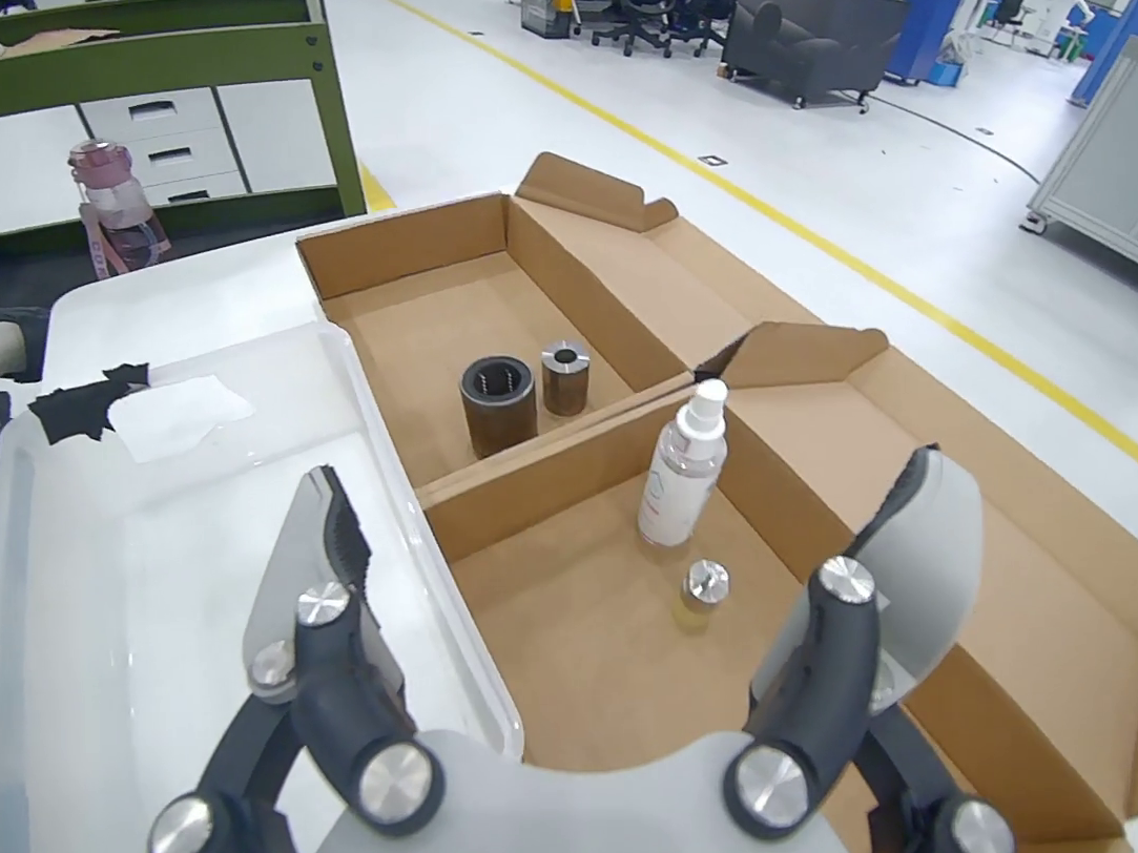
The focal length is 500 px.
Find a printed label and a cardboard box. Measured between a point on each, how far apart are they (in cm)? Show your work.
Printed label: pixel (665, 496), depth ~ 30.7 cm
Cardboard box: pixel (560, 629), depth ~ 31.1 cm
Offset across the image ~ 10.6 cm
Depth offset = 31.1 - 30.7 = 0.4 cm
Total distance = sqrt(offset across the image**2 + depth offset**2) = sqrt(10.6**2 + 0.4**2) = 10.6 cm
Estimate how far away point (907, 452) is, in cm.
40.8
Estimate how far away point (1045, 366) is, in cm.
156.2
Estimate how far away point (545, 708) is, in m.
0.282
